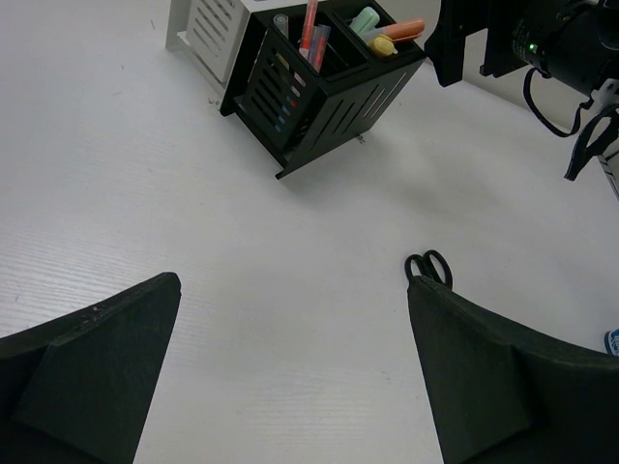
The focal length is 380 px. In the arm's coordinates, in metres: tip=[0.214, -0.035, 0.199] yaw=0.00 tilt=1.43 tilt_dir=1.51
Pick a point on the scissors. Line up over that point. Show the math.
Scissors: at (424, 263)
Going straight down, the gripper lands at: (202, 371)
Gap right in the image ≈ 0.240 m
Gap up in the image ≈ 0.143 m
Image right, in the arm's axes = (cos(yaw), sin(yaw)) = (cos(0.00), sin(0.00)) = (1.000, 0.000)
Image up, in the arm's axes = (-sin(yaw), cos(yaw)) = (0.000, 1.000)
Move = gap right × image right + gap up × image up = 0.240 × (1.000, 0.000) + 0.143 × (0.000, 1.000) = (0.240, 0.143) m
New position = tip + move = (0.214, -0.035) + (0.240, 0.143) = (0.454, 0.108) m
Length of the move = √(0.240² + 0.143²) = 0.279 m
Lined up to begin with (within 0.02 m)? 0.279 ≥ 0.02, so no
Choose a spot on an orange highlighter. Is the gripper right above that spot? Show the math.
Orange highlighter: at (402, 31)
Going straight down, the gripper lands at: (202, 371)
Gap right in the image ≈ 0.140 m
Gap up in the image ≈ 0.341 m
Image right, in the arm's axes = (cos(yaw), sin(yaw)) = (cos(0.00), sin(0.00)) = (1.000, 0.000)
Image up, in the arm's axes = (-sin(yaw), cos(yaw)) = (0.000, 1.000)
Move = gap right × image right + gap up × image up = 0.140 × (1.000, 0.000) + 0.341 × (0.000, 1.000) = (0.140, 0.341) m
New position = tip + move = (0.214, -0.035) + (0.140, 0.341) = (0.354, 0.306) m
Length of the move = √(0.140² + 0.341²) = 0.369 m
Lined up (within 0.02 m)? 0.369 ≥ 0.02, so no
